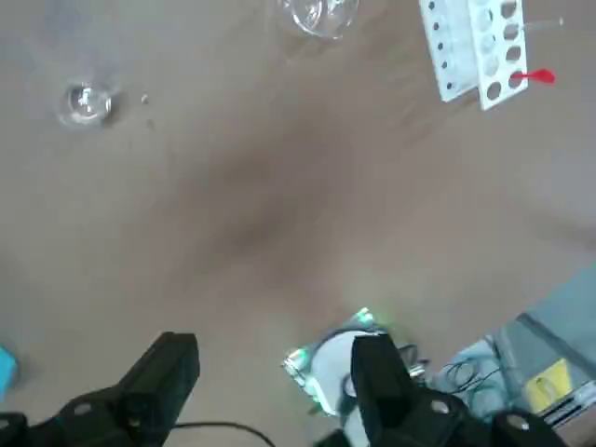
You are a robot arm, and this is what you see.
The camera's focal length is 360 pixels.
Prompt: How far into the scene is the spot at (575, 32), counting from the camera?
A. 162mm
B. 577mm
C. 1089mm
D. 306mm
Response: B.

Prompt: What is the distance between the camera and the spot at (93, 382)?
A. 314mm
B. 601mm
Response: B.

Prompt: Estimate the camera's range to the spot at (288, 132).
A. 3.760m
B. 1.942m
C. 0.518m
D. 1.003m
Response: C.

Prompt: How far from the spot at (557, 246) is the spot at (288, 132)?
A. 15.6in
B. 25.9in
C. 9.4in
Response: B.

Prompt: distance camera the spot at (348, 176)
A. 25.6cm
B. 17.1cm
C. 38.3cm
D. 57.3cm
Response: D.

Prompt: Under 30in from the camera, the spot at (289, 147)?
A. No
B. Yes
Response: B.

